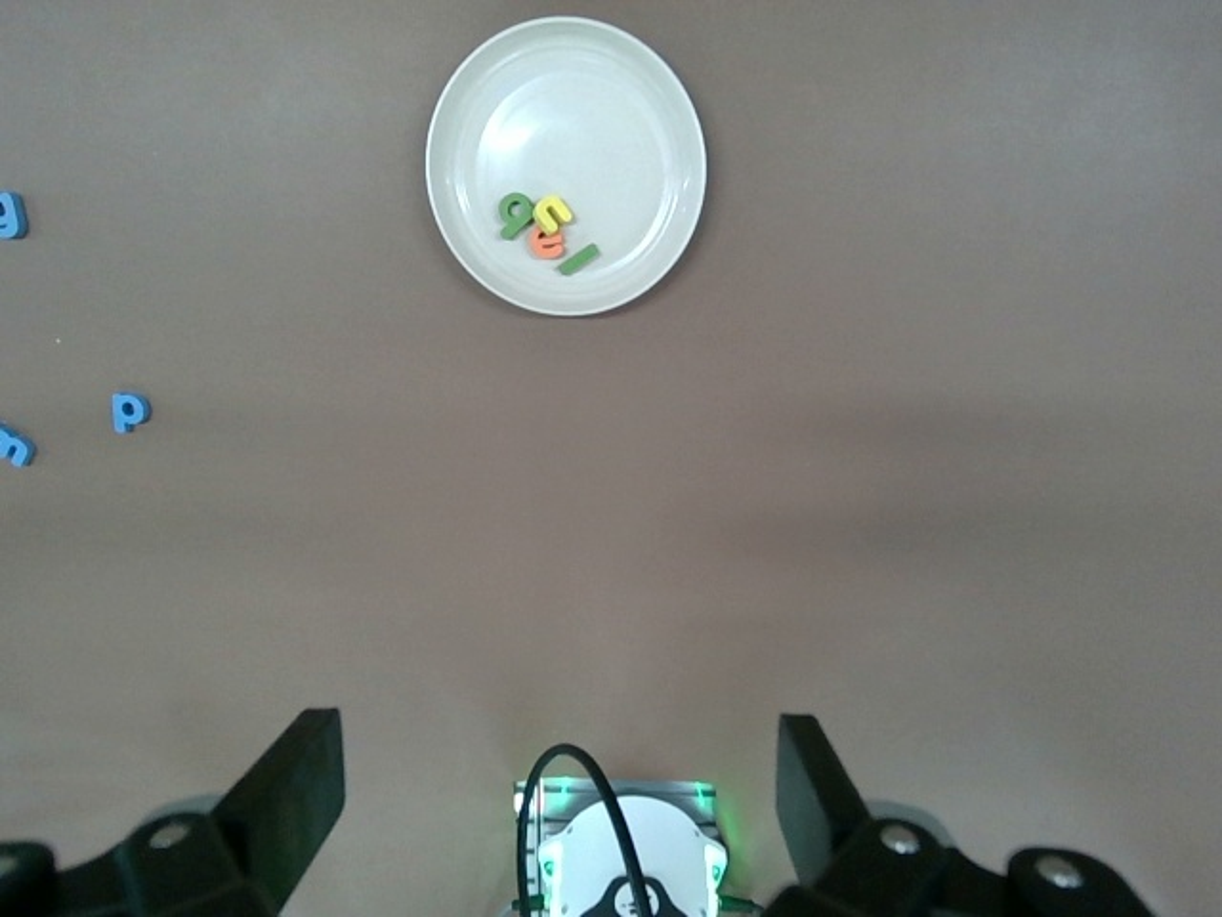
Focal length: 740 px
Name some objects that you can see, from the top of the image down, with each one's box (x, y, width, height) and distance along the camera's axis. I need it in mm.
1. white plate: [426, 17, 280, 298]; 526 mm
2. orange letter: [529, 225, 36, 35]; 551 mm
3. blue letter: [113, 392, 38, 42]; 607 mm
4. blue letter: [0, 426, 36, 42]; 610 mm

